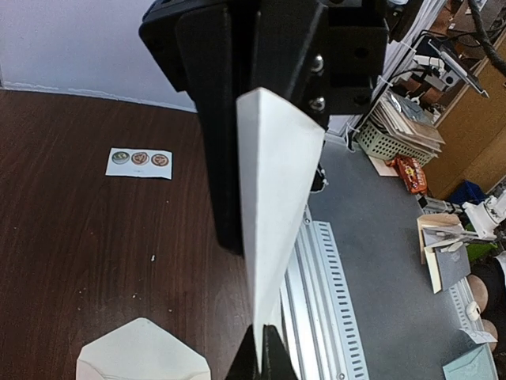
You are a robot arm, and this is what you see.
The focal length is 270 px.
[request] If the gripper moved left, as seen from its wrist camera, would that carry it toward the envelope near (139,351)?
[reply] yes
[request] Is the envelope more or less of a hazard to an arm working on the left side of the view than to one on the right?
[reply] more
